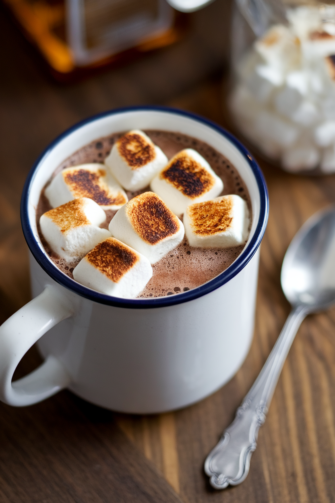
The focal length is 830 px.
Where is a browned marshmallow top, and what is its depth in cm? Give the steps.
Position in the image: (91, 186)
Edges: (63, 171), (124, 203)
Size in pixels = sqrt((124 - 63)**2 + (203 - 171)**2) = 69 px
Actual size ~ 2.5 cm
Depth = focal length * actual size / size in pixels = 830 * 2.5 / 69 = 30.1 cm
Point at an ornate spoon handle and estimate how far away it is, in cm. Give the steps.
Position in the image: (251, 414)
Edges: (216, 488), (300, 306)
Size in pixels = sqrt((300 - 216)**2 + (488 - 306)**2) = 200 px
Actual size ~ 7.6 cm
Depth = focal length * actual size / size in pixels = 830 * 7.6 / 200 = 31.5 cm
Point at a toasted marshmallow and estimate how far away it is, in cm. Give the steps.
Position in the image: (87, 187)
Edges: (50, 184), (124, 191)
Size in pixels = sqrt((124 - 50)**2 + (191 - 184)**2) = 74 px
Actual size ~ 2.7 cm
Depth = focal length * actual size / size in pixels = 830 * 2.7 / 74 = 30.3 cm
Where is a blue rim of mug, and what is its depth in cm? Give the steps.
Position in the image: (149, 300)
Edges: (26, 240), (267, 212)
Size in pixels = sqrt((267 - 26)**2 + (240 - 212)**2) = 243 px
Actual size ~ 7.9 cm
Depth = focal length * actual size / size in pixels = 830 * 7.9 / 243 = 27.0 cm
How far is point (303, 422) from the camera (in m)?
0.32
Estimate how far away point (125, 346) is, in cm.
28.1
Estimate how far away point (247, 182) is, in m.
0.30
